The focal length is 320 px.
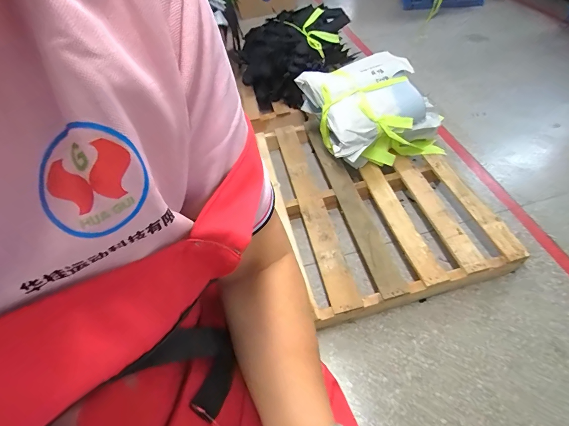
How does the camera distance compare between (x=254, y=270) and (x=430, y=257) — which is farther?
(x=430, y=257)

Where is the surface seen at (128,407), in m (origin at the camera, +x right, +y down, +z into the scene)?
(-0.100, 0.125, 0.210)

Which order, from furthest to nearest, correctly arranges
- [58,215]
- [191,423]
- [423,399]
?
[423,399], [191,423], [58,215]

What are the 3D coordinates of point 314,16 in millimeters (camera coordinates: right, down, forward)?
(162, -1031, 1669)

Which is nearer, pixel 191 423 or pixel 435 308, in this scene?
pixel 191 423

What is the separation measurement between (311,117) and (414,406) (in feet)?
4.16

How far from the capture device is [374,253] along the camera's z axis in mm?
1059

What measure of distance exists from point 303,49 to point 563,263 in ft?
4.83

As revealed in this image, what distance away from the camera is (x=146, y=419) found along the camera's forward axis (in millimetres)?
222

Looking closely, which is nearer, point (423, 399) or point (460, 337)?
point (423, 399)

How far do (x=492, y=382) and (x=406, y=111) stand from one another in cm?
101.0

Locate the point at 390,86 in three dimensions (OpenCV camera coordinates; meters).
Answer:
(0.429, -0.509, 1.273)

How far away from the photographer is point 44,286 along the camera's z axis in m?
0.14

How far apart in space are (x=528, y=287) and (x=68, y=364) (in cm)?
131.4

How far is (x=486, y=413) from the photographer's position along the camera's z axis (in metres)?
0.84

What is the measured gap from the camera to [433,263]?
1.03 m

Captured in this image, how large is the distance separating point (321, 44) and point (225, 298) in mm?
1632

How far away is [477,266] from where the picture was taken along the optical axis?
39.69 inches

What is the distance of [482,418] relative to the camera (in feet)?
2.74

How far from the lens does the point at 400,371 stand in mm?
944

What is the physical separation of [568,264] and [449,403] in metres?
0.67

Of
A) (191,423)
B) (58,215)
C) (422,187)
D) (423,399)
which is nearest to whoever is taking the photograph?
(58,215)

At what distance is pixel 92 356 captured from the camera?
0.489ft
